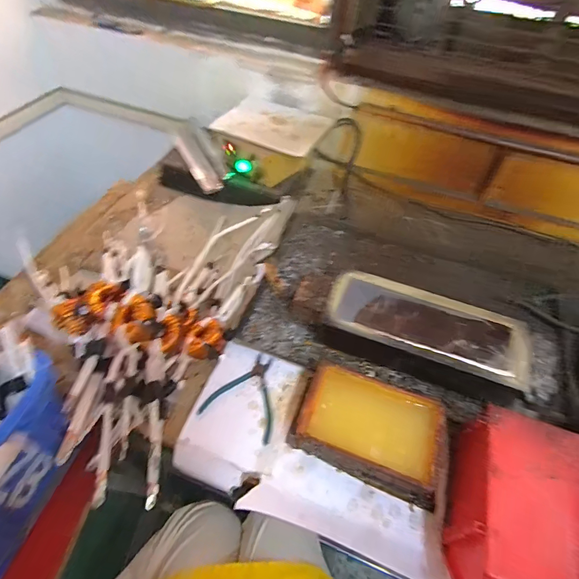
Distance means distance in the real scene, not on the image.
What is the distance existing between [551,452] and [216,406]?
48.2 cm

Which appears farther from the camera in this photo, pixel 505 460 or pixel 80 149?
pixel 80 149

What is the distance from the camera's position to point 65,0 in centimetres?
109.5

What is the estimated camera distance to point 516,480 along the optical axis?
1.528 ft

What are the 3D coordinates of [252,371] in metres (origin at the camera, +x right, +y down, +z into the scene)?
(-0.066, 0.146, 0.662)

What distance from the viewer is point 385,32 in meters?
0.872

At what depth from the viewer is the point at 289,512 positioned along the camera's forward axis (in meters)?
0.514

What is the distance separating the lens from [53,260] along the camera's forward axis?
31.83 inches

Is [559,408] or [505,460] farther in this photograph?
[559,408]

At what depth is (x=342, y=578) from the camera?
1.114 meters

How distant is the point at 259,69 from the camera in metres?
0.998

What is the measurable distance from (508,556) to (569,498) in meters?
0.117

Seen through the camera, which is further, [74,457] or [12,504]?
[74,457]

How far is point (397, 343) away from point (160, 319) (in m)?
0.404

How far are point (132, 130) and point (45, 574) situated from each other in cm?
134.4

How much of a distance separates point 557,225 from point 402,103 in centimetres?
52.5

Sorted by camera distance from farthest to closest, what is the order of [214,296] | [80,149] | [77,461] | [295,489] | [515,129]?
[80,149] > [515,129] > [214,296] > [77,461] > [295,489]

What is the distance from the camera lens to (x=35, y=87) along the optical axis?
4.672ft

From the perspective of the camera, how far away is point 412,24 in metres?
0.865

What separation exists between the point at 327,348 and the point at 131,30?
1.064 m

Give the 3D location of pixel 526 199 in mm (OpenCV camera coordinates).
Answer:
(617, -234, 972)

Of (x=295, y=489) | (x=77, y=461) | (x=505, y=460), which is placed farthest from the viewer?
(x=77, y=461)

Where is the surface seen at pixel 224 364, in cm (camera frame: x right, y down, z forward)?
(-11.6, 13.4, 66.3)
